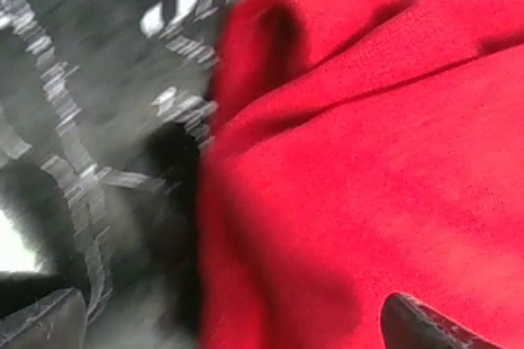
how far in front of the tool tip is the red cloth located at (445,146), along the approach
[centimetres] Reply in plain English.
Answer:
The along-axis distance from the fingertips to the red cloth works out to 6.4 centimeters.
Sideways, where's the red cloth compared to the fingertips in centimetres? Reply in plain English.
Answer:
Seen from the wrist camera, the red cloth is offset from the fingertips by 6.7 centimeters to the right.
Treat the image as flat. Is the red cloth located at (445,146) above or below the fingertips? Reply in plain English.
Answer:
In the image, the red cloth located at (445,146) is above the fingertips.
